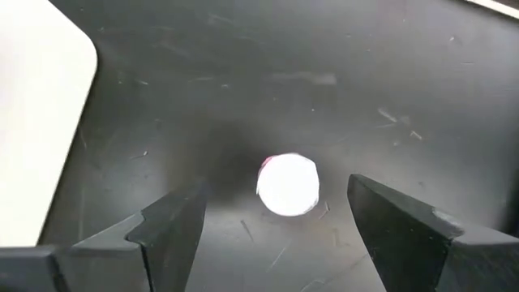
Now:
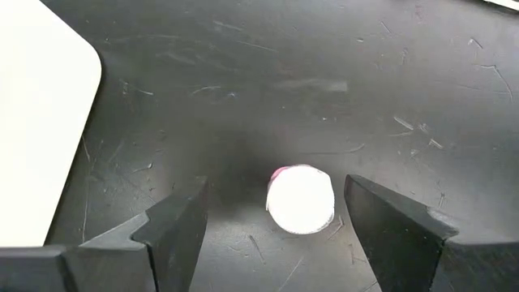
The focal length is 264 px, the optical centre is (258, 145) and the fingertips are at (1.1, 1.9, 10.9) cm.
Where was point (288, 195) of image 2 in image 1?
[278, 180]
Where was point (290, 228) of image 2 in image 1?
[279, 210]
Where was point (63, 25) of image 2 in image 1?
[62, 17]
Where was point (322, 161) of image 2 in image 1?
[311, 150]
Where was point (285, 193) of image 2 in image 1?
[274, 179]
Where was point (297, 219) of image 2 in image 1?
[285, 201]
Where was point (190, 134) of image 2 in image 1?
[184, 123]
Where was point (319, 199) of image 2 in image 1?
[305, 184]
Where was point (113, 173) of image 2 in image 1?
[109, 160]
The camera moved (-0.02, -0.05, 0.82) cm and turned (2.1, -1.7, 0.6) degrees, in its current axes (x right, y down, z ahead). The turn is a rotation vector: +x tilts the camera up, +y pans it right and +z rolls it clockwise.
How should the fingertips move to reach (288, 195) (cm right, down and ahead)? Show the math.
Match in image 1: (278, 180)
Lens distortion: small
Corrected for the turn = (278, 180) rotated by (-2.1, 1.7, -0.6) degrees = (286, 190)
Disparity in y = 190 - 195 = -5 px, too small to triangulate
Estimated depth ~ 9.6 cm
Right of the camera = (x - centre x) * depth / focal length = (288 - 258) * 9.6 / 264 = 1.1 cm
Down from the camera = (y - centre y) * depth / focal length = (195 - 145) * 9.6 / 264 = 1.8 cm
Offset = (right, down, depth) - fingertips = (1.1, 1.8, 9.6) - (1.1, 1.9, 10.9) = (0.0, -0.1, -1.3) cm
Would closing now pinch that exact spot? yes
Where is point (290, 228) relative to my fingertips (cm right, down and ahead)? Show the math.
Match in image 1: (279, 210)
Lens distortion: small
Corrected for the turn = (279, 210) rotated by (-2.1, 1.7, -0.6) degrees = (288, 220)
Disparity in y = 220 - 228 = -8 px, too small to triangulate
Estimated depth ~ 9.6 cm
Right of the camera = (x - centre x) * depth / focal length = (290 - 258) * 9.6 / 264 = 1.2 cm
Down from the camera = (y - centre y) * depth / focal length = (228 - 145) * 9.6 / 264 = 3.0 cm
Offset = (right, down, depth) - fingertips = (1.2, 3.0, 9.6) - (1.1, 1.9, 10.9) = (0.1, 1.1, -1.3) cm
Would closing now pinch that exact spot? yes
